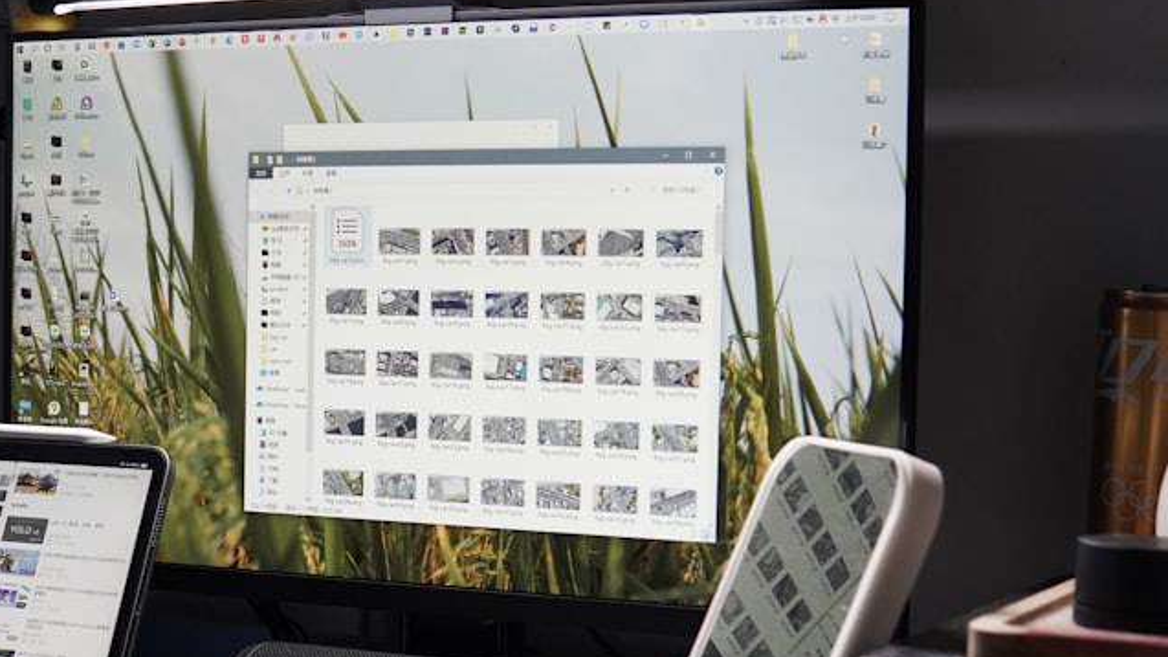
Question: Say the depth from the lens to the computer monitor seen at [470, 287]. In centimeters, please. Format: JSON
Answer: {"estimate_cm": 157.0}

